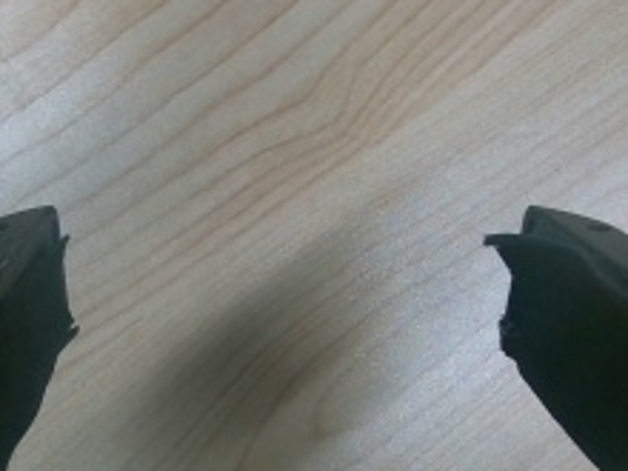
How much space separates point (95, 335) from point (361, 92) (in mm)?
84

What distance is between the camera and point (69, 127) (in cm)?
13.9

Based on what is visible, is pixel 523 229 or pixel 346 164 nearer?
pixel 523 229

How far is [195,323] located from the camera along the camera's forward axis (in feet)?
0.453

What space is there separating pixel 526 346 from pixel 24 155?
0.112 metres

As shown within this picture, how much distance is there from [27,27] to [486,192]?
0.115 meters

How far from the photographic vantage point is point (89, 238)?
137 mm

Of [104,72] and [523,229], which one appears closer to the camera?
[523,229]

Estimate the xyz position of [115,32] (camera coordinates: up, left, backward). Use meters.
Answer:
(0.048, 0.047, -0.144)

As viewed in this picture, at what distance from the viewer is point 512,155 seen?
15.4 cm

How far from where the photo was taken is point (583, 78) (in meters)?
0.160

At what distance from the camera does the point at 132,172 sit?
140mm

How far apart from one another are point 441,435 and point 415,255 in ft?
0.136

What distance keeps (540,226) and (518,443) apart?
0.068 meters

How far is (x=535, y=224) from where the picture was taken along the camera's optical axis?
10.2 centimetres

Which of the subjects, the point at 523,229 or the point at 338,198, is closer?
the point at 523,229

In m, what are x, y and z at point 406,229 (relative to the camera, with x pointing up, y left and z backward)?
(0.001, -0.021, -0.148)

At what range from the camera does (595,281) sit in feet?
0.283

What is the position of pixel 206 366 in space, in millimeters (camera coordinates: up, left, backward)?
(-30, 24, -137)

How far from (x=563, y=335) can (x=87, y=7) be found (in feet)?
0.405

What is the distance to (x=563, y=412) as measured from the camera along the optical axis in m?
0.093
